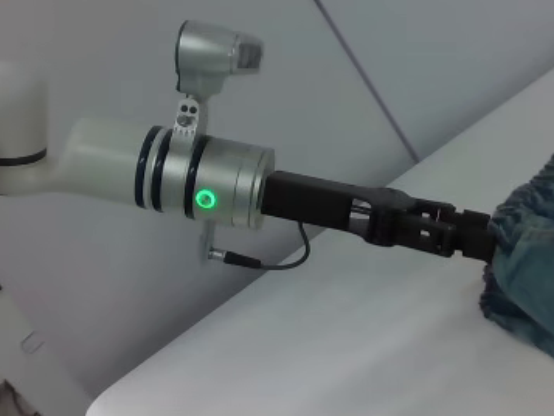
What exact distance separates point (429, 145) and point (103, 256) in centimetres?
31.5

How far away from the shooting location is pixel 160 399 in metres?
0.764

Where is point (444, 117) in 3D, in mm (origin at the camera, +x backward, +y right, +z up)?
(-871, 156, 84)

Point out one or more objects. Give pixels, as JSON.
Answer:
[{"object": "green indicator light", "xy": [207, 201]}]

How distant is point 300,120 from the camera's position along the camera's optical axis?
0.835m

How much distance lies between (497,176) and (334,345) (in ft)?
0.651

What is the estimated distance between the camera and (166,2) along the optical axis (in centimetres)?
77.7

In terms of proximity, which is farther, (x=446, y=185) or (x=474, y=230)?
(x=446, y=185)

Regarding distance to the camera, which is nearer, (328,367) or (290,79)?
(328,367)

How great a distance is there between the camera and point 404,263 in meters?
0.712

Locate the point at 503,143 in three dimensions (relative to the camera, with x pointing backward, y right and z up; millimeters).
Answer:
(-794, 191, 55)

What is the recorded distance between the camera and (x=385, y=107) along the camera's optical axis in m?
0.854

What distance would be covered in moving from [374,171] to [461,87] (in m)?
0.112

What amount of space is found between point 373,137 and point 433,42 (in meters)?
0.102

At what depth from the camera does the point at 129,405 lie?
0.790 meters

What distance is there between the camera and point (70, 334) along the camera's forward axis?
0.848 meters

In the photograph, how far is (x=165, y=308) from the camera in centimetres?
85.9
